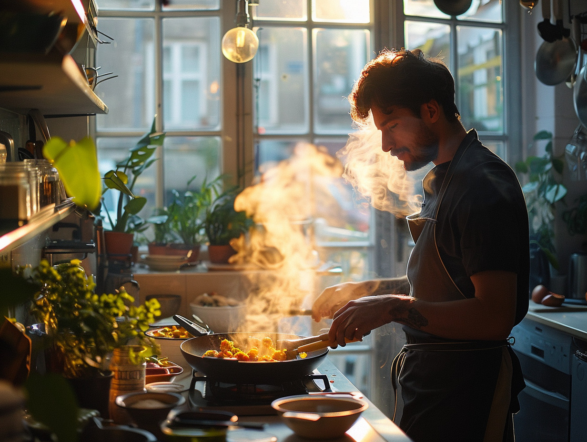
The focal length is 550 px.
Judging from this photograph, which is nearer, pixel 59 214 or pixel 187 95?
pixel 59 214

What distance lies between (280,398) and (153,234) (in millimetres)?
2124

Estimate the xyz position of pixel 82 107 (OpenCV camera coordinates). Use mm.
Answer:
(-704, -377, 1844)

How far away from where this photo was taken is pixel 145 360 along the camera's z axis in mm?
1371

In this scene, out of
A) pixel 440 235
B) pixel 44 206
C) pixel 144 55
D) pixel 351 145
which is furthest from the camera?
pixel 144 55

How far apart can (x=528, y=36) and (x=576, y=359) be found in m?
2.12

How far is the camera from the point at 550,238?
132 inches

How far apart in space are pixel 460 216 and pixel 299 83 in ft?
6.96

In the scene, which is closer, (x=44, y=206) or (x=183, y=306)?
(x=44, y=206)

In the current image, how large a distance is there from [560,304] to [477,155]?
1603 millimetres

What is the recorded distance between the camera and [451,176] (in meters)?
1.66

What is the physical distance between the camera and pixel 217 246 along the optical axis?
3057 millimetres

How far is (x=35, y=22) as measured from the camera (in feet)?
3.07

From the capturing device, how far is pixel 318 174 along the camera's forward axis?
341 centimetres

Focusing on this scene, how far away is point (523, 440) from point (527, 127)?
6.29 feet

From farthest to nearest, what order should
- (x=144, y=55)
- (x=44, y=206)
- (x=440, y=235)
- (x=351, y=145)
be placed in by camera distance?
(x=144, y=55)
(x=351, y=145)
(x=440, y=235)
(x=44, y=206)

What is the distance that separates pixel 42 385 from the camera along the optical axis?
688mm

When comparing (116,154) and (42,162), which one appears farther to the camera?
(116,154)

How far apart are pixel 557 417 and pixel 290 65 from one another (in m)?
2.40

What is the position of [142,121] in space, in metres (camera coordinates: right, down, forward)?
(-0.90, -0.59, 3.29)

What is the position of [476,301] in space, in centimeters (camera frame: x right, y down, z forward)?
(48, 21, 144)

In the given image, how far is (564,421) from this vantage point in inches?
99.3

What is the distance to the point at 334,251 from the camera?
3453mm
